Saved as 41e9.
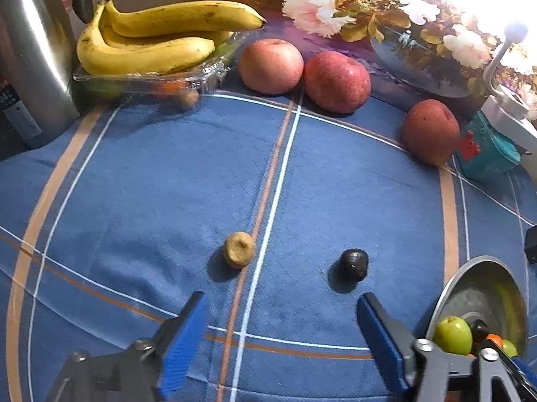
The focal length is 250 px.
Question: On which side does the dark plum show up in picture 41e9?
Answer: right

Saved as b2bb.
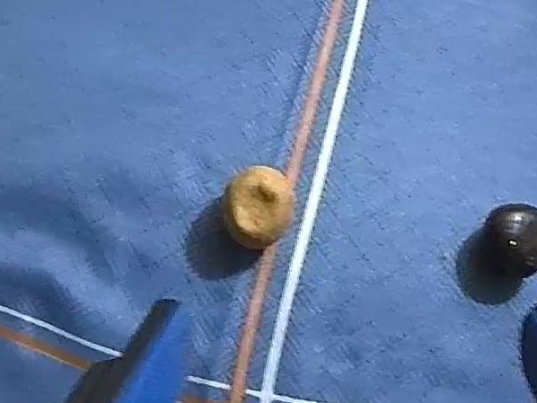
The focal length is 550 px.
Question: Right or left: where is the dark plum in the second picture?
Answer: right

